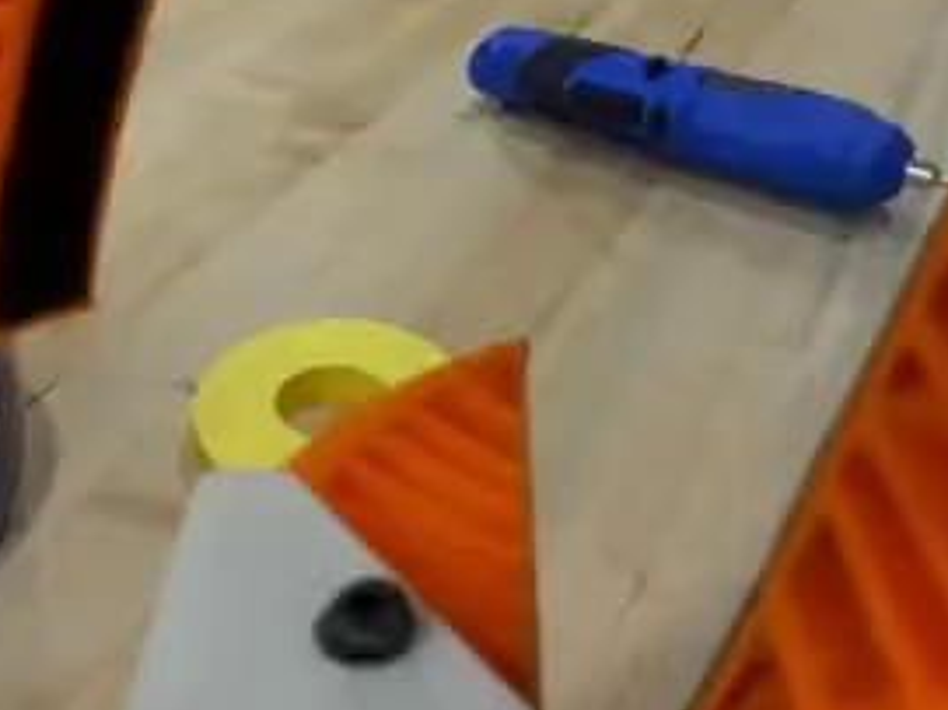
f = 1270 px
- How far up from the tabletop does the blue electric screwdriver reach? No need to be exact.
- 42 mm
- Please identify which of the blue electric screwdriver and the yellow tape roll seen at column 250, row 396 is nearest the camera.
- The yellow tape roll
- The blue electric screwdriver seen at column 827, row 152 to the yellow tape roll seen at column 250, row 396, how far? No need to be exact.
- 262 mm
